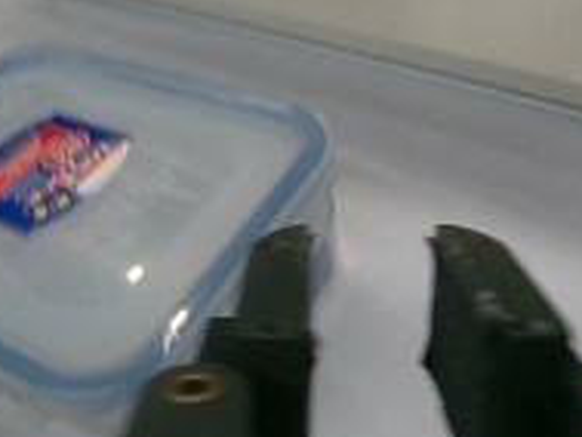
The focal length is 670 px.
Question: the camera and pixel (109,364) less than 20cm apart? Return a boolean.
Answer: True

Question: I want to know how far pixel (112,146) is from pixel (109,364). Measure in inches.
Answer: 2.4

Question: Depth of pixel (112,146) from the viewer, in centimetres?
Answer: 16.5

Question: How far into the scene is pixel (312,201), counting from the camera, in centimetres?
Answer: 15.0

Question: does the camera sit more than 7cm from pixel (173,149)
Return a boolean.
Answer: True

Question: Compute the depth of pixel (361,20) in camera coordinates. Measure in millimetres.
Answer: 256

